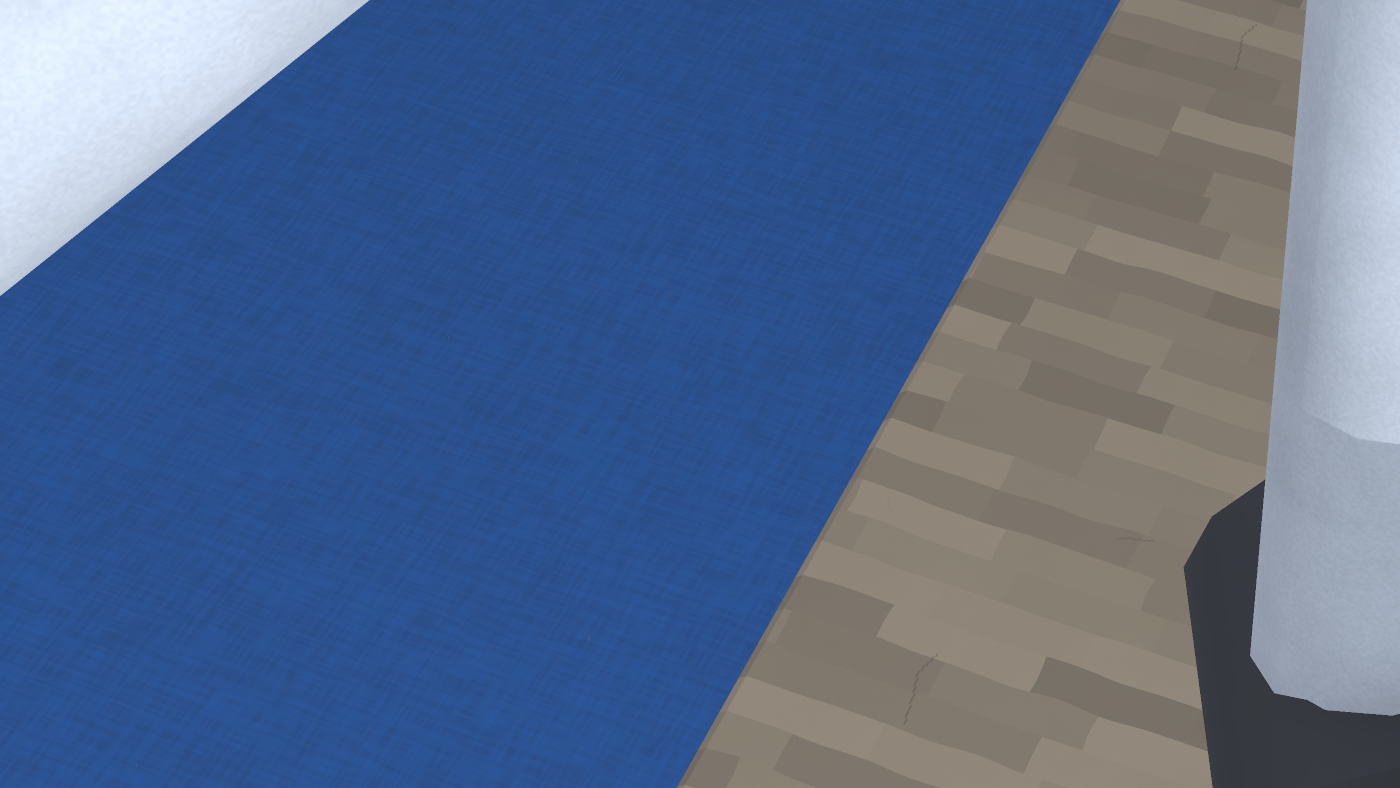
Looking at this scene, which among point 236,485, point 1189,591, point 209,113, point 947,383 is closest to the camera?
point 209,113

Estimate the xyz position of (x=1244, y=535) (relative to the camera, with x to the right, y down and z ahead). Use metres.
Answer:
(0.099, 0.026, 0.547)

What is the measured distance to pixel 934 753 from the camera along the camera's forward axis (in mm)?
681

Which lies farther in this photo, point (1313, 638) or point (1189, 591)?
point (1189, 591)

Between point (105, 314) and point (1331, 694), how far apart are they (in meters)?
1.687

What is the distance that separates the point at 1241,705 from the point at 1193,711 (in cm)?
16.7

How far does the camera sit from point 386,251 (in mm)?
2156

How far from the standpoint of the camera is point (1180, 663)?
700 mm

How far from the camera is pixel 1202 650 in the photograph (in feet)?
1.802

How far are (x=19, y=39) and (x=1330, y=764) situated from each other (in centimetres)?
28.2

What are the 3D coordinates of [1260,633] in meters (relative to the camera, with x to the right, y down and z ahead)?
(0.097, 0.041, 0.521)

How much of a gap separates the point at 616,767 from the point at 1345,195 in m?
1.429

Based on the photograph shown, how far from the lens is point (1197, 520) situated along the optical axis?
73.2cm

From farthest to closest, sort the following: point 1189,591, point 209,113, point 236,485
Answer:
point 236,485 → point 1189,591 → point 209,113

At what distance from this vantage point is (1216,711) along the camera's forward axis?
536mm

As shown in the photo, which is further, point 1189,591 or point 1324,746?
point 1189,591

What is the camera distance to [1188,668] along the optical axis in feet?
2.295

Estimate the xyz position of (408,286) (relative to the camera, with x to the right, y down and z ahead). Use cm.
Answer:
(-20.6, -7.6, 213.1)

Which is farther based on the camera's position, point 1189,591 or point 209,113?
point 1189,591

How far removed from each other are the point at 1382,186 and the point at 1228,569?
0.134 metres

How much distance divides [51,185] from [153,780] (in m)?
1.550

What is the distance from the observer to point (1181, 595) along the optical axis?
0.715m

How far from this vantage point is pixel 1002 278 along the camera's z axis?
0.792 meters
